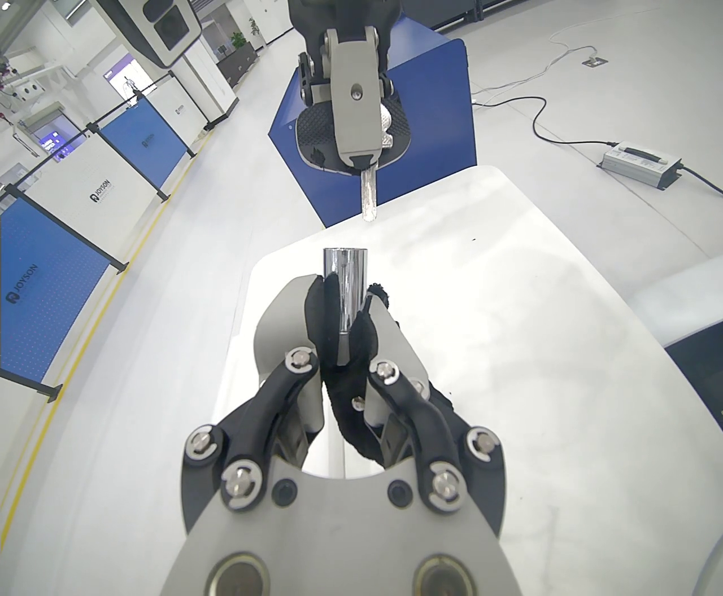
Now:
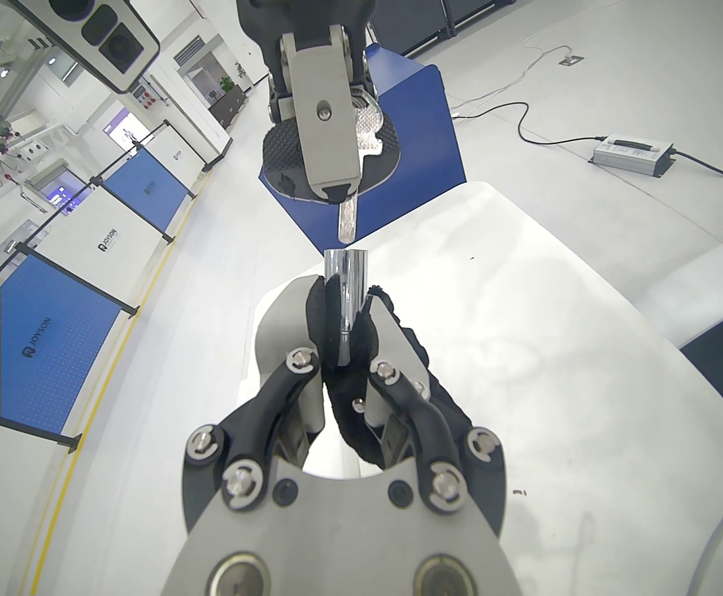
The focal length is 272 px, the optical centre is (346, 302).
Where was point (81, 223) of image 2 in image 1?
[74, 171]
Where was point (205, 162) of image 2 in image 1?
[208, 120]
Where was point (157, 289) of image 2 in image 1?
[148, 247]
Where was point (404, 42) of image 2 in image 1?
[431, 20]
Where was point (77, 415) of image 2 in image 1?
[59, 366]
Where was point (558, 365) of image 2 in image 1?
[545, 346]
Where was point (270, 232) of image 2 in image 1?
[270, 200]
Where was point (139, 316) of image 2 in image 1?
[127, 272]
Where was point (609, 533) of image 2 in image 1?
[576, 502]
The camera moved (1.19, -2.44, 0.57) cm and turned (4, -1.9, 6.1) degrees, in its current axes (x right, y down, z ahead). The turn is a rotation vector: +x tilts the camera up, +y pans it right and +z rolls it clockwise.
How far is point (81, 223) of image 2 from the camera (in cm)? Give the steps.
In image 1: (74, 171)
Lens distortion: too large to triangulate
Depth by eye ≈ 285.6 cm
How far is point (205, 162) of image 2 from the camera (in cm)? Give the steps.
In image 1: (208, 120)
Lens distortion: too large to triangulate
Depth by eye ≈ 575.6 cm
